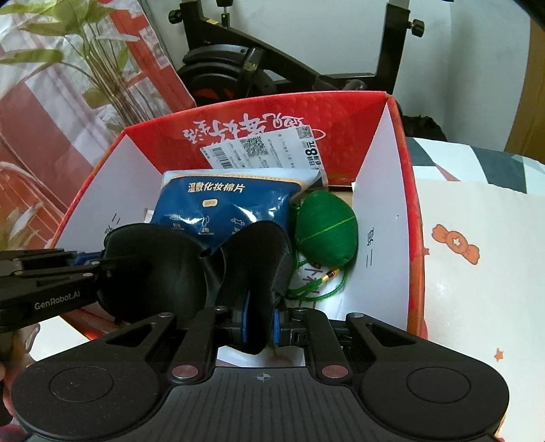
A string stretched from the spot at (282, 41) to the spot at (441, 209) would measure 91.3 centimeters.
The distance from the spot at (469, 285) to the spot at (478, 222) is 8.0 centimeters.
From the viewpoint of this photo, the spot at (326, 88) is 48.5 centimeters away.
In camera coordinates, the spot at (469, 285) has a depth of 18.3 centimeters.
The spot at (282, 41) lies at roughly 76.4 centimeters from the camera.
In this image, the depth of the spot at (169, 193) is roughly 23.1 centimeters.
